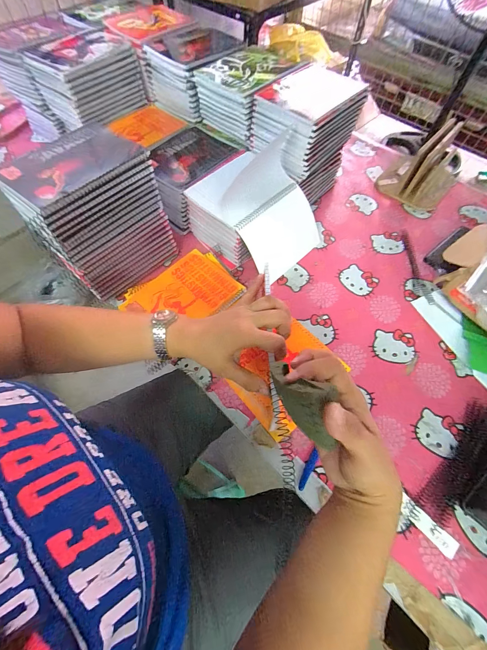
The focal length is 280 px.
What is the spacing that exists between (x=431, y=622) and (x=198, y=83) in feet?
3.320

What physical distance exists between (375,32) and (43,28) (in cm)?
157.1

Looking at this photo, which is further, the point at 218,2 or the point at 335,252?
the point at 218,2

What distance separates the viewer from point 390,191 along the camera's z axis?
74.1 centimetres

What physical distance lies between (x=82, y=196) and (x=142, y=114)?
45.6 cm

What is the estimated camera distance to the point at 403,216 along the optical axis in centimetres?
70.8

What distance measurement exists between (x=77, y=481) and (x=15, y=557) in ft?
0.189

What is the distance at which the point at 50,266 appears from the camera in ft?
4.177

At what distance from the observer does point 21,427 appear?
0.227 meters

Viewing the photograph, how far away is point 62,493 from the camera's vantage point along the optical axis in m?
0.210

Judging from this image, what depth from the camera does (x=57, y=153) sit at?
0.456 metres

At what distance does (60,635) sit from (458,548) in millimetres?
492

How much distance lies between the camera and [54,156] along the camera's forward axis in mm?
453

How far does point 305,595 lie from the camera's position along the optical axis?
23.3cm

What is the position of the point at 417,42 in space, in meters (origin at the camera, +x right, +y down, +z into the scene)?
(0.899, -1.457, 1.423)

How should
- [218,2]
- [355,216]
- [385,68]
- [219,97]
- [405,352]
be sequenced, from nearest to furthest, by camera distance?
[405,352]
[219,97]
[355,216]
[218,2]
[385,68]

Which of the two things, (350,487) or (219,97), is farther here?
(219,97)

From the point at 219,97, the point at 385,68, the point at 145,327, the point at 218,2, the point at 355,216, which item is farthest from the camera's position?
the point at 385,68

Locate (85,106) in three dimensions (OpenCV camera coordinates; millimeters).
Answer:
(-383, -529, 668)

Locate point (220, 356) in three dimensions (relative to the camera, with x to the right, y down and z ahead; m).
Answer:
(-0.026, 0.036, 0.316)

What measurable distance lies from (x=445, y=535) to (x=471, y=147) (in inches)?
67.24

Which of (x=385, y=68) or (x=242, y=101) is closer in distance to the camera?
(x=242, y=101)

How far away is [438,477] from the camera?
43.4 cm
